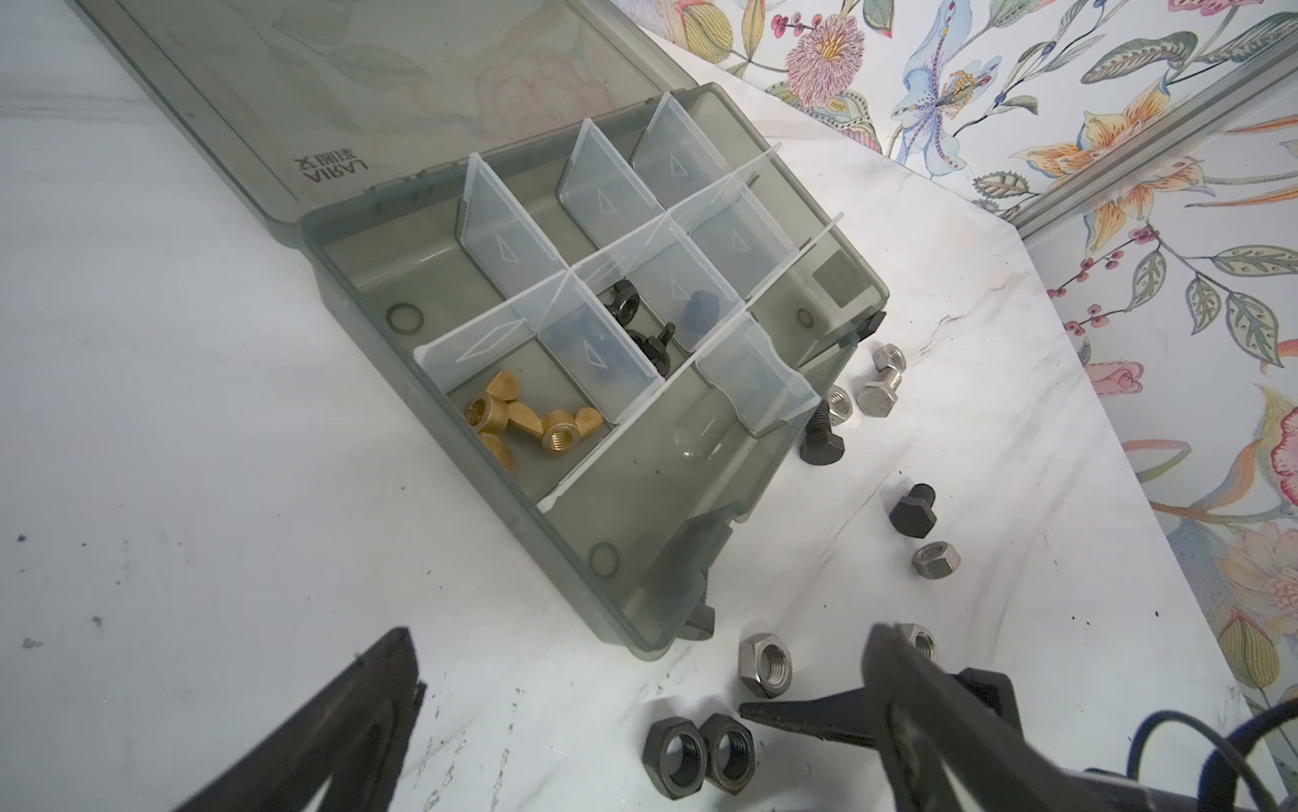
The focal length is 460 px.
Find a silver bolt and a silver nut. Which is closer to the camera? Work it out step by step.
Silver bolt: pixel (876, 398), depth ≈ 33.7 cm
Silver nut: pixel (764, 655), depth ≈ 23.0 cm
Comparison: 23.0 < 33.7
Closer: silver nut
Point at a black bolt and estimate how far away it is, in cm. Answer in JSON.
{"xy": [912, 517], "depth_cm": 30.5}
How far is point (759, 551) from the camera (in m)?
0.257
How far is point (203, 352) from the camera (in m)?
0.175
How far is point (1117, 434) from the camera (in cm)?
61.0
